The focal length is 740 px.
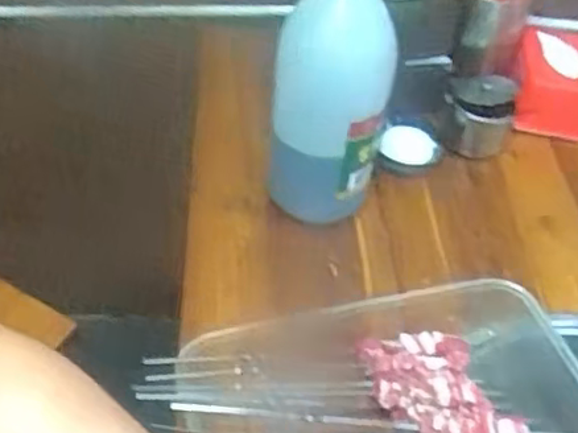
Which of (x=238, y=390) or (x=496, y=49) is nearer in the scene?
(x=238, y=390)

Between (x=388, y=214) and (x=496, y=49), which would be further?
(x=496, y=49)

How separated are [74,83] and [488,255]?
0.77m

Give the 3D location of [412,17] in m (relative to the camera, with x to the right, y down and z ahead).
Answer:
(0.151, -0.242, 0.932)

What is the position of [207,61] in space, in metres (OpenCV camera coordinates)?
(-0.128, -0.244, 1.193)

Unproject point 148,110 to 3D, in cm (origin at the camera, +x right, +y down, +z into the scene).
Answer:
(-24.0, -18.0, 127.7)

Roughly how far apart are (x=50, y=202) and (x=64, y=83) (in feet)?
0.78

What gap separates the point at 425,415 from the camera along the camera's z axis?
0.63m

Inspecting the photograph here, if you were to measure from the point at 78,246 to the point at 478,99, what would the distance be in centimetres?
84.7

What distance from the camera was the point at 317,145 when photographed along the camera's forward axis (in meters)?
0.75

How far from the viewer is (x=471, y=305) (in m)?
0.71

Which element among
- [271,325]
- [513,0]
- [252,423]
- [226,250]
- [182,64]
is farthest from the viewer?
[182,64]

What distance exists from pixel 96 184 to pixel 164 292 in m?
0.25

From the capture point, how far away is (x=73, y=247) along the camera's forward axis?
142.6 centimetres

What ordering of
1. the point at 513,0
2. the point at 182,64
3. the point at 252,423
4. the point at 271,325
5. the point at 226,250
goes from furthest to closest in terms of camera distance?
the point at 182,64
the point at 513,0
the point at 226,250
the point at 271,325
the point at 252,423

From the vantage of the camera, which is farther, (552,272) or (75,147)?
(75,147)

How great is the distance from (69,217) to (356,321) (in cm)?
86.5

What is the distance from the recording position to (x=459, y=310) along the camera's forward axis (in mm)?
706

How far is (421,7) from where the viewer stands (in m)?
0.93

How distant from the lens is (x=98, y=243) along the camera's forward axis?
1424 mm

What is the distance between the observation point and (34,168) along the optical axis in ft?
4.43

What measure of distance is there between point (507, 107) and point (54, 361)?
2.119ft

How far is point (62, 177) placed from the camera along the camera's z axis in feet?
4.47
